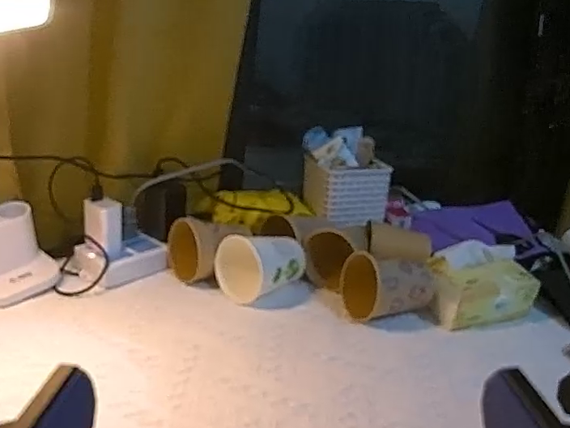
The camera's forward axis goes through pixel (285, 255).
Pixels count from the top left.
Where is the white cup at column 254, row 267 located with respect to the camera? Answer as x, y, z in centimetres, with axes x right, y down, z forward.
(-3.2, 3.1, 51.7)
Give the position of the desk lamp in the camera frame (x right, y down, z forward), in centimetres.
(-31.1, 3.0, 49.2)
